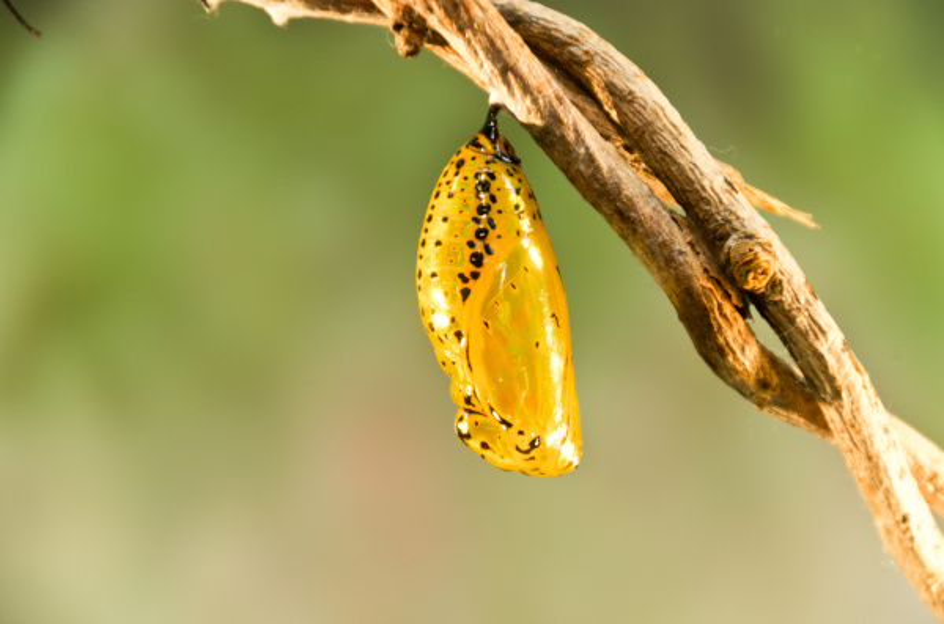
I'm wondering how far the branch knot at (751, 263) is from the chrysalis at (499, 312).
Taking depth into account, the chrysalis at (499, 312) and the branch knot at (751, 263) are 1.8 centimetres apart.
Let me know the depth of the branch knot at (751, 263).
In camera coordinates, the branch knot at (751, 263) has a depth of 6.7 centimetres.
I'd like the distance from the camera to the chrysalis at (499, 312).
From where the picture was taken, the chrysalis at (499, 312) is about 6.7 centimetres away.
